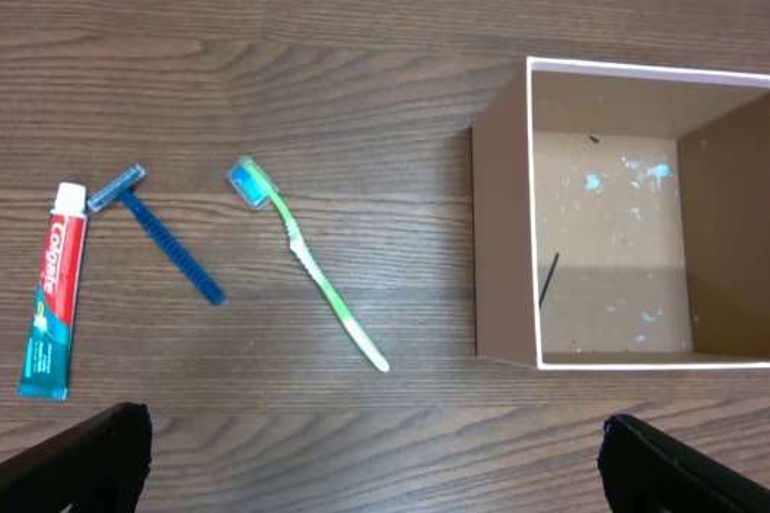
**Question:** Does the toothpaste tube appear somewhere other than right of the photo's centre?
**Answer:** Yes

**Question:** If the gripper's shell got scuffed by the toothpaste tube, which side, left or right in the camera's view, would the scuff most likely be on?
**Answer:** Left

